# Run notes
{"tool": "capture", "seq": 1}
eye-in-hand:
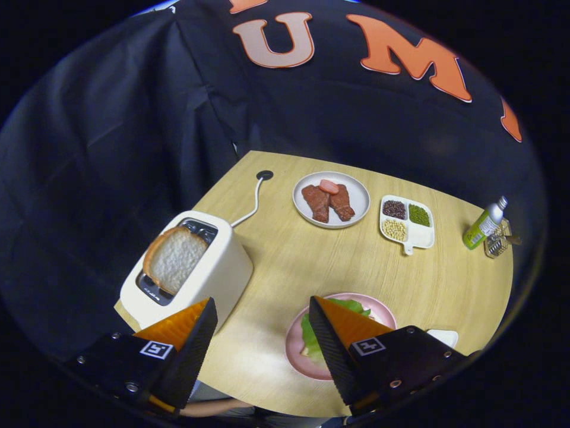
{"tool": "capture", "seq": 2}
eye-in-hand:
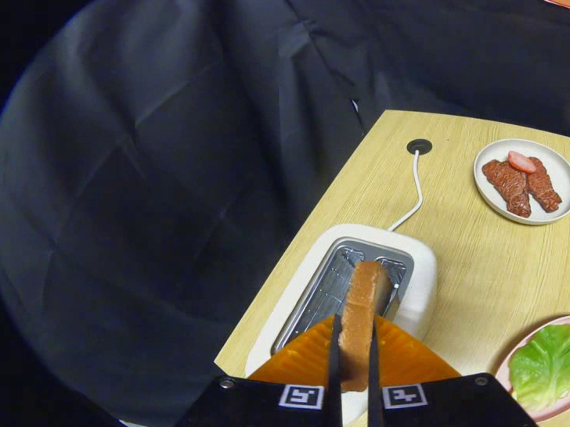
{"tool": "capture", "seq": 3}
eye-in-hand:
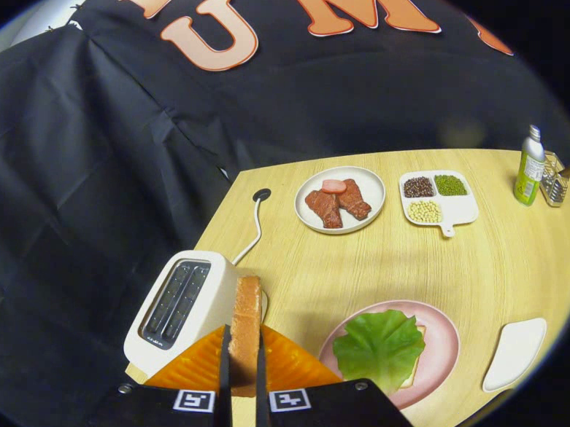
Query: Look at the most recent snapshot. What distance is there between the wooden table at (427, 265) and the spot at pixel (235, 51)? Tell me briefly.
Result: Around 0.784 m.
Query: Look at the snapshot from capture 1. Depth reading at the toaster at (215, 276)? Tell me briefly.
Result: It's 0.237 m away.
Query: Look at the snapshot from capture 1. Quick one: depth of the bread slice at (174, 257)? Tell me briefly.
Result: 0.204 m or so.
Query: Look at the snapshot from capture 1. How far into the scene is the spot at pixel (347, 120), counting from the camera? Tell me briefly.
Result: It's 0.592 m away.
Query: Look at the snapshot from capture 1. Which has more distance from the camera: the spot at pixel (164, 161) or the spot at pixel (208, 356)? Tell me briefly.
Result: The spot at pixel (164, 161) is further.
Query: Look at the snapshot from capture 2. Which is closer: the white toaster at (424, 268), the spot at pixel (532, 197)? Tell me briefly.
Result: The white toaster at (424, 268), I think.
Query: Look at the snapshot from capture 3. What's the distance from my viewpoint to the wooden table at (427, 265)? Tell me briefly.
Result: 0.337 m or so.
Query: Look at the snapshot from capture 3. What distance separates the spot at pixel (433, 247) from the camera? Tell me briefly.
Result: That's 0.356 m.
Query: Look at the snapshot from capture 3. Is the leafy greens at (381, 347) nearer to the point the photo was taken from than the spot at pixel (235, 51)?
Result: yes
